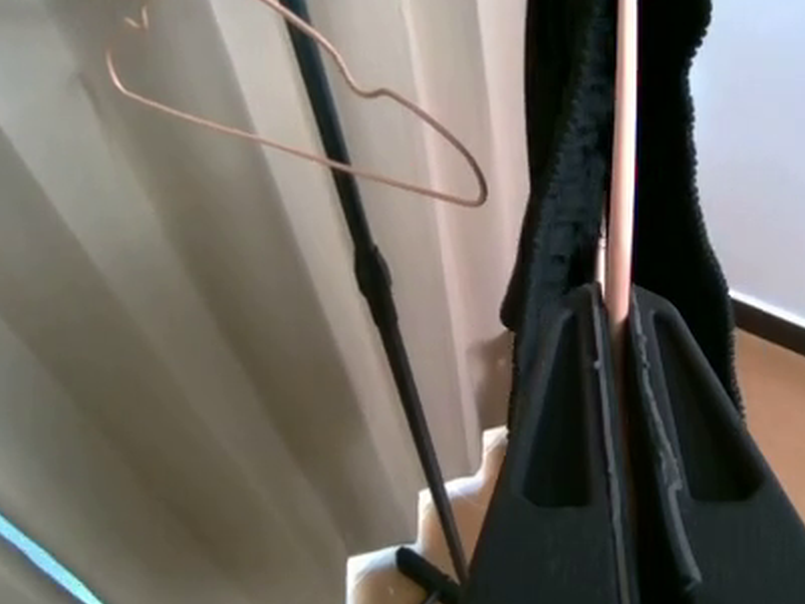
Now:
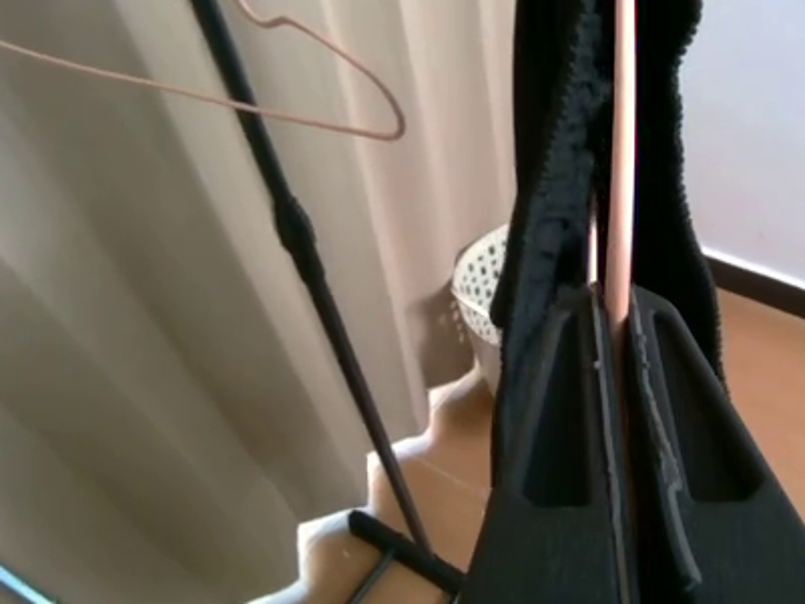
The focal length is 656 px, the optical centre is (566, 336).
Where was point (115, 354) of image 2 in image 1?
[196, 380]
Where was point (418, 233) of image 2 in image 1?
[485, 278]
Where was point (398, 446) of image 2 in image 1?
[450, 485]
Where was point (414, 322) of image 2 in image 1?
[474, 362]
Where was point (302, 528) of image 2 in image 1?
[351, 561]
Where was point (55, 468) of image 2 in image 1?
[131, 485]
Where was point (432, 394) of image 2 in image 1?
[486, 435]
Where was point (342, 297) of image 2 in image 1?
[408, 337]
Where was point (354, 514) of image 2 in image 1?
[402, 551]
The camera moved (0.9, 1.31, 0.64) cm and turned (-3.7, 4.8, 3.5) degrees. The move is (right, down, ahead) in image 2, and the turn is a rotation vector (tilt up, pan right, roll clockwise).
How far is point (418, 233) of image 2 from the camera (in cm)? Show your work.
Match in image 1: (485, 278)
Lens distortion: small
Corrected for the turn = (485, 278) rotated by (3.7, -4.8, -3.5) degrees = (423, 241)
Parallax in y = 241 − 233 = 8 px, too small to triangulate
Depth by eye ≈ 119.4 cm
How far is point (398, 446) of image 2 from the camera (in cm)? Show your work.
Match in image 1: (450, 485)
Lens distortion: small
Corrected for the turn = (450, 485) rotated by (3.7, -4.8, -3.5) degrees = (402, 452)
Parallax in y = 452 − 446 = 6 px, too small to triangulate
Depth by eye ≈ 142.2 cm
